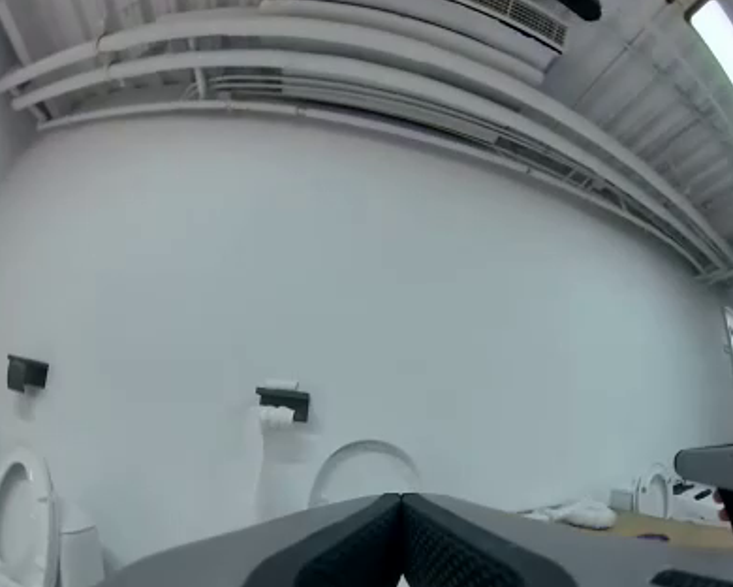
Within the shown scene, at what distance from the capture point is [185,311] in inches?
38.49

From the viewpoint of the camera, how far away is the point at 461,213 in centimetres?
140.3

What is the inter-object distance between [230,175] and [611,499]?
7.584ft

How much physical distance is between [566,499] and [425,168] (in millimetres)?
1796

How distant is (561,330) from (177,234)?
180.6 centimetres

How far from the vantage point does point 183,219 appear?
1.131m

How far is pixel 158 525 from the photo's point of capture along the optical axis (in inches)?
25.53

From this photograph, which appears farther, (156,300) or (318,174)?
(318,174)

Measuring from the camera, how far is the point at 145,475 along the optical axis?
717mm

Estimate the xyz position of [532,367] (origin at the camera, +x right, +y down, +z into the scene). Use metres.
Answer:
(0.752, 0.312, 1.122)

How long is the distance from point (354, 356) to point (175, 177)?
1.164 m

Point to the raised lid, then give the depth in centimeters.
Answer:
(361, 465), 68.9 centimeters

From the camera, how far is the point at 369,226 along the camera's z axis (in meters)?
1.261

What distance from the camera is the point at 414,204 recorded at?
53.74 inches

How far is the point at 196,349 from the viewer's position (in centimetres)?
92.9

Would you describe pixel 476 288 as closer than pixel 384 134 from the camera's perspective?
Yes

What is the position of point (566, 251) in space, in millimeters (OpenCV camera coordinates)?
(1168, -301, 1482)
